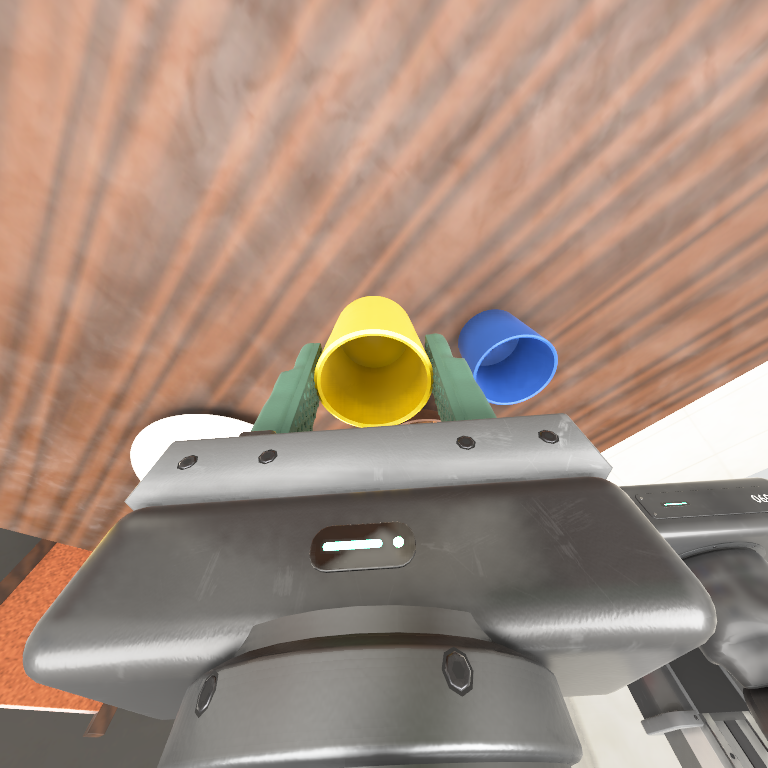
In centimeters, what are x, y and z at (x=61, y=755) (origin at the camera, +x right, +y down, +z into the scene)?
(-109.0, 125.6, 95.5)

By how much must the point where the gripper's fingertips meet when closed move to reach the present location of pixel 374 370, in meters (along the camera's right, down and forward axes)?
(-0.001, 0.008, 0.029)

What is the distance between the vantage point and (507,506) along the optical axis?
5.6 cm

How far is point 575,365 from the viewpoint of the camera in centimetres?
36.4

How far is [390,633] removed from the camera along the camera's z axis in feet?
0.123

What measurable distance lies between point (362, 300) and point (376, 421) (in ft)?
0.234

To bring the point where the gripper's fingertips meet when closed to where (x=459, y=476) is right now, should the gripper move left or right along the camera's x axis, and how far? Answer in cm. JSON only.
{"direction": "right", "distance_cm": 2.2}

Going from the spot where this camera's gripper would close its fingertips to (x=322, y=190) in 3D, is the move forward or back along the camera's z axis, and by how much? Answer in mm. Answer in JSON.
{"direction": "forward", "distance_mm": 89}

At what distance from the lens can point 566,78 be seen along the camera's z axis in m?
0.216

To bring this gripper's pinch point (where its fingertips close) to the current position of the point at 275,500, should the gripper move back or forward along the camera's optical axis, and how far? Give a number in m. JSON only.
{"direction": "back", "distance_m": 0.101}

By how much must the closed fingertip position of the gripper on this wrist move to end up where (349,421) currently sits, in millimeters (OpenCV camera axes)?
(-13, 37, -13)

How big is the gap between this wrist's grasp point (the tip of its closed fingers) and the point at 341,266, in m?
0.166

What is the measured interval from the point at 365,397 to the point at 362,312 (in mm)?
51

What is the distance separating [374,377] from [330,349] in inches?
2.50

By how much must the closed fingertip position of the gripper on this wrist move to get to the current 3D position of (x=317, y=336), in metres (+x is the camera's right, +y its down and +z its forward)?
(-0.072, -0.038, 0.168)

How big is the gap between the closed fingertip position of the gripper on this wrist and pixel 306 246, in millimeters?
178

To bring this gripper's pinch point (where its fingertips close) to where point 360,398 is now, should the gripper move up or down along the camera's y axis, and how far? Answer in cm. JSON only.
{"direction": "down", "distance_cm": 2.6}

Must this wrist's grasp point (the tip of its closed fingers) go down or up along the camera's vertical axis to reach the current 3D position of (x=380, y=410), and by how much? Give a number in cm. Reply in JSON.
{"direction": "down", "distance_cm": 3.2}

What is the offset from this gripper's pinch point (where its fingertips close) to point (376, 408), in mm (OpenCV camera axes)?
(1, 31, -1)

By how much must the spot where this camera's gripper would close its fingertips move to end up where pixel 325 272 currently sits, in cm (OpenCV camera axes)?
(-5.5, -9.7, 12.8)
